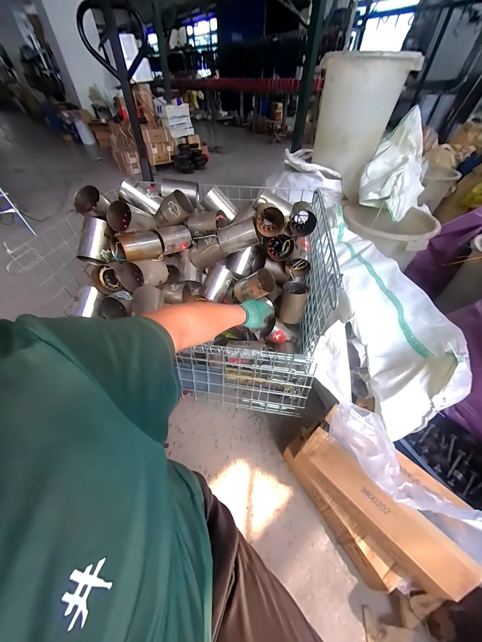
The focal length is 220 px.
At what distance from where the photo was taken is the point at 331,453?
1.863 feet

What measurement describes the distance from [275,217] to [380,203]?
62.7 cm

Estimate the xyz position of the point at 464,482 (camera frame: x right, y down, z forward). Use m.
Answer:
(0.671, 0.485, 0.669)

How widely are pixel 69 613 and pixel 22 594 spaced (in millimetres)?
36

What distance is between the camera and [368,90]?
0.98 m

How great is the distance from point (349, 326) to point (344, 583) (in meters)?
0.69

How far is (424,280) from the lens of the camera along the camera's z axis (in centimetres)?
117.8

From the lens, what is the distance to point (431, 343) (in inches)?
24.75

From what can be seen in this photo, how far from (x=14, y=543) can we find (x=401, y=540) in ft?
2.27

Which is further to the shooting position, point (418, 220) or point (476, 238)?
point (418, 220)

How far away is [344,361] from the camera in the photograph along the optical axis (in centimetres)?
70.1

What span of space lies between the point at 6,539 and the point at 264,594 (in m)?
0.36

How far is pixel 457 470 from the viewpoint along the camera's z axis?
0.69 meters

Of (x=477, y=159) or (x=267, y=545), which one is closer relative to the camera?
(x=267, y=545)

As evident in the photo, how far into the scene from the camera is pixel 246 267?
0.84 meters

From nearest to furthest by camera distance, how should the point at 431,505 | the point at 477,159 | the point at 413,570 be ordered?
the point at 431,505, the point at 413,570, the point at 477,159

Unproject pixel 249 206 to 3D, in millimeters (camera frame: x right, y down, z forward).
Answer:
(32, -443, 860)

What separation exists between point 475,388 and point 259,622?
2.440 feet

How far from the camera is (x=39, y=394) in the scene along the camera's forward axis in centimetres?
14.7

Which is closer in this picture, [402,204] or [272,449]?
[272,449]

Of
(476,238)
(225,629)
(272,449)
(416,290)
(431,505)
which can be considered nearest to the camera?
(225,629)

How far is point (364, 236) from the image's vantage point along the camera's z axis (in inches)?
39.82

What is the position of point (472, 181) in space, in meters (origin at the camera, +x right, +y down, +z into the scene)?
(1.700, -1.023, 1.632)
